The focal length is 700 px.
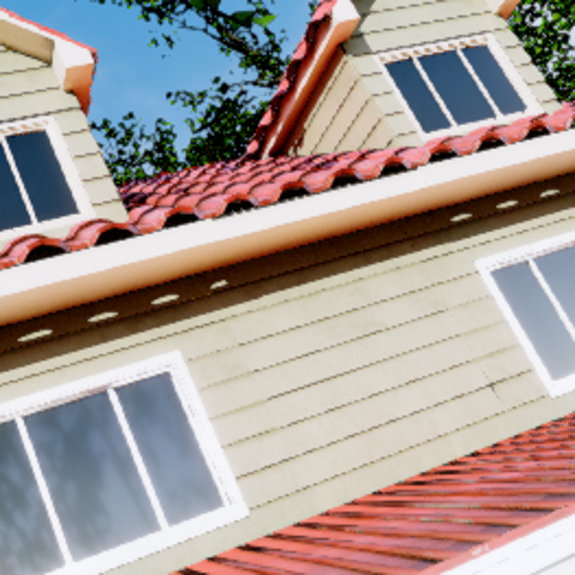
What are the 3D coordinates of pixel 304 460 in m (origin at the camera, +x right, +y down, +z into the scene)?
(0.12, 1.35, 5.48)

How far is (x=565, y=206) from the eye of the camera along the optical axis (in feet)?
25.7

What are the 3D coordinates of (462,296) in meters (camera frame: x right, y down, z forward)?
(1.49, 0.13, 6.81)

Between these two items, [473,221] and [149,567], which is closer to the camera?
[149,567]

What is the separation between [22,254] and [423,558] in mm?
3273

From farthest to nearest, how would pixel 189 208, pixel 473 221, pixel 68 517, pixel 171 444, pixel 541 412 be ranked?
pixel 473 221 → pixel 541 412 → pixel 189 208 → pixel 171 444 → pixel 68 517

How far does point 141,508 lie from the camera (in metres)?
4.85

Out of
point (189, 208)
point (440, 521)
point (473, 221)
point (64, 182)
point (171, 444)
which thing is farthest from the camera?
point (473, 221)

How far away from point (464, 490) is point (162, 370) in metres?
2.30

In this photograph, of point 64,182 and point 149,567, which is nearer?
point 149,567

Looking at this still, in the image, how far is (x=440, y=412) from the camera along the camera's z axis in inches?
242

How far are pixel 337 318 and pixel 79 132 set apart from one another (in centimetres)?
277

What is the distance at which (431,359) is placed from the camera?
6361mm

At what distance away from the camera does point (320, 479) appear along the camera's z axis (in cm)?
543

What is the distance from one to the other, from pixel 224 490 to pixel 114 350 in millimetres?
1367

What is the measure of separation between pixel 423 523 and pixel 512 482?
2.44 ft

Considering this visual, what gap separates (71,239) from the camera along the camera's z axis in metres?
5.43

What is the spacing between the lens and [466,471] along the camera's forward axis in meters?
5.30

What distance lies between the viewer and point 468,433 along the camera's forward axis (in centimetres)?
615

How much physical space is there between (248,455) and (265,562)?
1.17 m

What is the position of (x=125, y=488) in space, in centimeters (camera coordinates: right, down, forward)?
(-117, 147, 487)

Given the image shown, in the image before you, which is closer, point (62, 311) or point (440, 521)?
point (440, 521)

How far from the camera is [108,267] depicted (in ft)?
16.7
